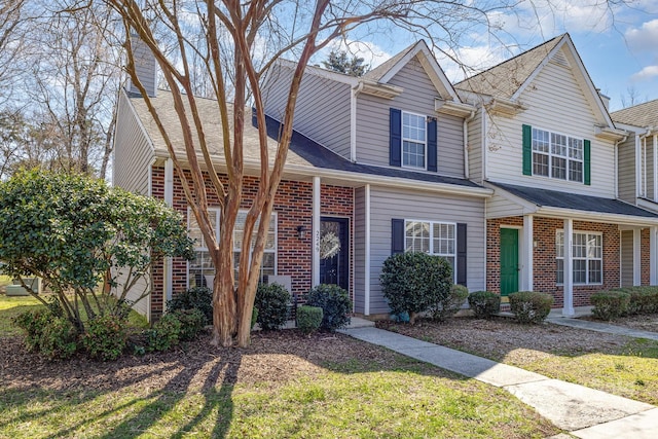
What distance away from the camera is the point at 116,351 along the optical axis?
5.66 metres

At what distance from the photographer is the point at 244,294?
6598mm

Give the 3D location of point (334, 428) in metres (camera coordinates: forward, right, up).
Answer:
(3.93, 0.05, -1.77)

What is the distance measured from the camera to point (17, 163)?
806 inches

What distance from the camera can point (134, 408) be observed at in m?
4.19

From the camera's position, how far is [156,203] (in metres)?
6.75

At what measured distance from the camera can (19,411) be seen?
4102 millimetres

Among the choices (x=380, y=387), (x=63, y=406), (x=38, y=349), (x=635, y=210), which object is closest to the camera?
(x=63, y=406)

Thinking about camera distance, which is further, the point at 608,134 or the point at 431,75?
the point at 608,134

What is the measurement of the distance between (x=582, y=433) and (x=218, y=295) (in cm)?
451

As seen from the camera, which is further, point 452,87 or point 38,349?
point 452,87

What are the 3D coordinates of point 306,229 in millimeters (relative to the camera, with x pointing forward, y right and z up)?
(9633, -460, -214)

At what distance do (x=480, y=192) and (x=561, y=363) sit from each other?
5422mm

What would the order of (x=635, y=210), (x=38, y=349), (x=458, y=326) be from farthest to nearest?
1. (x=635, y=210)
2. (x=458, y=326)
3. (x=38, y=349)

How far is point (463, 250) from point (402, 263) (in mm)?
2713

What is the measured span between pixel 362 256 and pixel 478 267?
343 cm

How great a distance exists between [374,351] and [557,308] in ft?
26.8

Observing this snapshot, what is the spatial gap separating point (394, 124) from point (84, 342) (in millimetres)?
8080

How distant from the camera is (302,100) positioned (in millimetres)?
12977

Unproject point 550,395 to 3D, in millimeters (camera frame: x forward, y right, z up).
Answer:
(5105, 2446, -1941)

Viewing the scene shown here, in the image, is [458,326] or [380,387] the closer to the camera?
[380,387]

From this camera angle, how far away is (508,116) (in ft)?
40.3

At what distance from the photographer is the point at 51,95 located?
18766 mm
